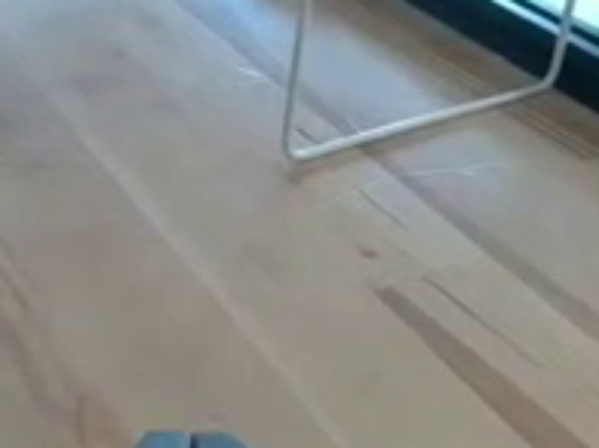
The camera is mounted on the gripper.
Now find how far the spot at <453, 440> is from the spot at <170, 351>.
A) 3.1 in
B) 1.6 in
A
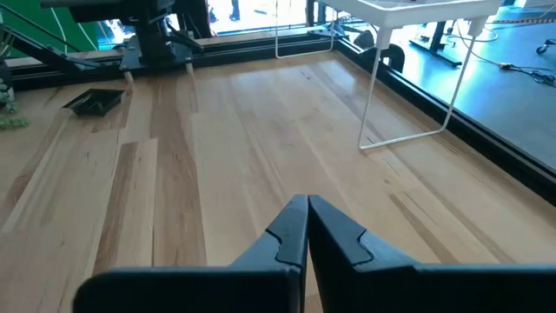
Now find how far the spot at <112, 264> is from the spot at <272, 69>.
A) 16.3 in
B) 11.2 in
A
